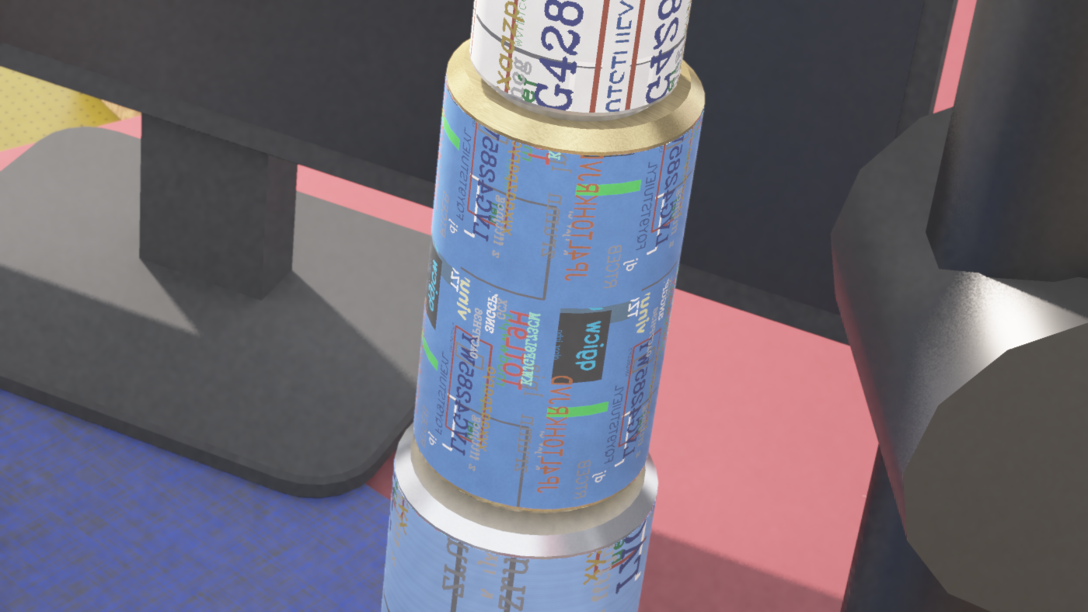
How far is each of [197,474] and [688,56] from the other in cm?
23.6

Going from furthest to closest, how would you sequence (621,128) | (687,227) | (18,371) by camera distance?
1. (18,371)
2. (687,227)
3. (621,128)

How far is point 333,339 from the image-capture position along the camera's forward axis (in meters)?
0.97

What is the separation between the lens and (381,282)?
1.01 meters

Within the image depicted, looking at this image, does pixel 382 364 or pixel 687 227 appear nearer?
pixel 687 227

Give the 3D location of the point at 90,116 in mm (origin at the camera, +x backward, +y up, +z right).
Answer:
(-2848, 213, -509)

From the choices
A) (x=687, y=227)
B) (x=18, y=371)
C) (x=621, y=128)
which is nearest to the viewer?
(x=621, y=128)

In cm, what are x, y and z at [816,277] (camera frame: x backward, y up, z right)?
(-86.6, 1.0, 9.3)

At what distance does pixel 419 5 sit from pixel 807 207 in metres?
0.15

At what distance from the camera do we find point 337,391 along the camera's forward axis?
946 millimetres

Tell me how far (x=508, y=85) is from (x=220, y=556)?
314 mm

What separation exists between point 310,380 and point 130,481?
8.2 cm

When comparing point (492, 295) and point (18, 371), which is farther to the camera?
point (18, 371)

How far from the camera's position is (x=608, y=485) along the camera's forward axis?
0.69 metres

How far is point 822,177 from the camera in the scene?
845 mm

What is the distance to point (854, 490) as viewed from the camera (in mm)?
948

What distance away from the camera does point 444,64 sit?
885mm

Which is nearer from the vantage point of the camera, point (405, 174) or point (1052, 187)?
point (1052, 187)

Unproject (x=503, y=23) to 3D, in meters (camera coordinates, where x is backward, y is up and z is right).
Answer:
(-0.610, 0.068, -0.010)

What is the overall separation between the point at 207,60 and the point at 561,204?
33.3cm

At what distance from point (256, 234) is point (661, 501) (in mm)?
188

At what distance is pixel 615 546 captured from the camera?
0.69 m

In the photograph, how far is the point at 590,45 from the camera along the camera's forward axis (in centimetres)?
60.4
